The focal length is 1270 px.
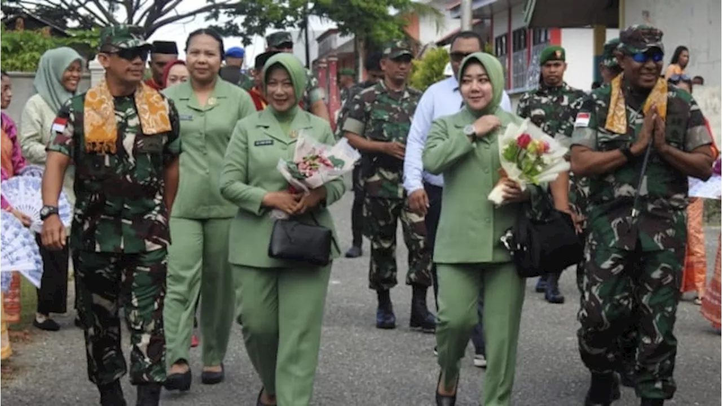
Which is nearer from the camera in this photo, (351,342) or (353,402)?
(353,402)

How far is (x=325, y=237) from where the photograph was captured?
6273mm

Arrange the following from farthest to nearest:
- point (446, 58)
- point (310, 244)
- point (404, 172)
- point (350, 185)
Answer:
point (446, 58) → point (350, 185) → point (404, 172) → point (310, 244)

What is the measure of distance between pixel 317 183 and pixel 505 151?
93cm

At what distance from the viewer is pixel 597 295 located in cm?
648

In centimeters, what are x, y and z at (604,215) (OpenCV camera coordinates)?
(124, 7, 647)

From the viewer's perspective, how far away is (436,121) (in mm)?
6645

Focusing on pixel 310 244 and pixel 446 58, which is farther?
pixel 446 58

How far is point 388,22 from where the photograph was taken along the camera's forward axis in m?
44.5

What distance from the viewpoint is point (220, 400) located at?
23.8ft

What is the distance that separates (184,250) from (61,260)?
2.65 metres

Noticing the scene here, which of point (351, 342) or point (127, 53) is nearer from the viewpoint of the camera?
point (127, 53)

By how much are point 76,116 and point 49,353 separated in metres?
2.94

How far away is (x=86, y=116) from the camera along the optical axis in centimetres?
625

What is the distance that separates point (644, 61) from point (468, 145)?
96 centimetres

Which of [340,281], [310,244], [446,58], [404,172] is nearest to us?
[310,244]

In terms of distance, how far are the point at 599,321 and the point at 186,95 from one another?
9.11 feet

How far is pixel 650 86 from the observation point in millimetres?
6355

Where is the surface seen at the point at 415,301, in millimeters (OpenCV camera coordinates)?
(405, 734, 9469)

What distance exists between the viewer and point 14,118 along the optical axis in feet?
51.5

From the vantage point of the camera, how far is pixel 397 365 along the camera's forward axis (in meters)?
8.19

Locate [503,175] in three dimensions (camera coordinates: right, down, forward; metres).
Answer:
(0.71, -0.14, 6.36)

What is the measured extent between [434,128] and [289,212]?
92 centimetres
